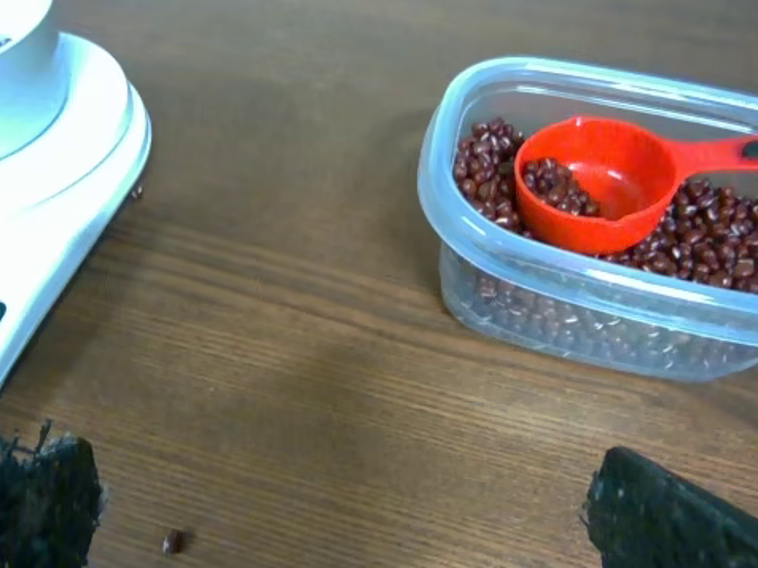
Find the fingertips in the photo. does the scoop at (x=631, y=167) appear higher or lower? Higher.
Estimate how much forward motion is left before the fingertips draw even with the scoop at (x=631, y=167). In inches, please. Approximately 5.5 inches.
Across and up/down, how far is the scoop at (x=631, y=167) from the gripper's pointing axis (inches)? Right 4.5 inches, up 1.0 inches.
